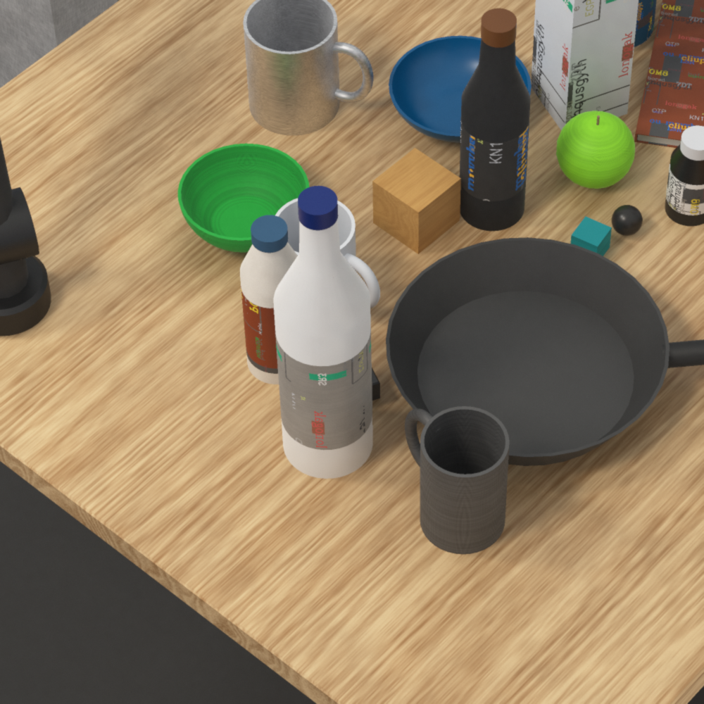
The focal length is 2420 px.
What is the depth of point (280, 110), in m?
2.249
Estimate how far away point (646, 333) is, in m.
2.078
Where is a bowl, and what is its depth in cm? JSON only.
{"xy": [237, 191], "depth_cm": 221.8}
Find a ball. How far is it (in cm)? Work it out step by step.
Location: (626, 220)
Edge pixels: (612, 220), (642, 220)
Apparent size = 642 - 612 = 30 px
Actual size ≈ 2.7 cm
Distance from the camera = focal length × actual size / apparent size = 2420 × 2.7 / 30 = 217.8 cm
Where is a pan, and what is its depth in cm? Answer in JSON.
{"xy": [533, 344], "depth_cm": 210.3}
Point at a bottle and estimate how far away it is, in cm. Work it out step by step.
Location: (494, 130)
Edge pixels: (461, 118), (529, 120)
Apparent size = √((529 - 461)² + (120 - 118)²) = 68 px
Actual size ≈ 5.9 cm
Distance from the camera = focal length × actual size / apparent size = 2420 × 5.9 / 68 = 210.0 cm
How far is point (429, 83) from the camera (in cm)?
230.3
